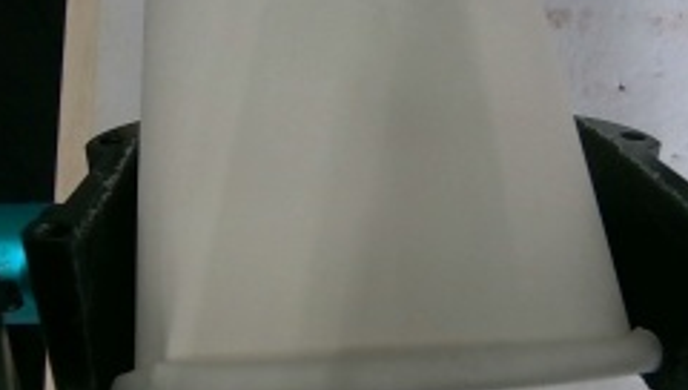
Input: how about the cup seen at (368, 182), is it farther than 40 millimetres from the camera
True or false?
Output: true
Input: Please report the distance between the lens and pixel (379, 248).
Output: approx. 8.3 centimetres
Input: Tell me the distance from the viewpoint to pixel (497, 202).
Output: approx. 8.7 centimetres
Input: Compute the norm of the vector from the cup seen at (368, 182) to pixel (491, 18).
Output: approx. 3.4 centimetres
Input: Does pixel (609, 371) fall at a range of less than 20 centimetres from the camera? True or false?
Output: true
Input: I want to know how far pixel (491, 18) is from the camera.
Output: approx. 9.8 centimetres
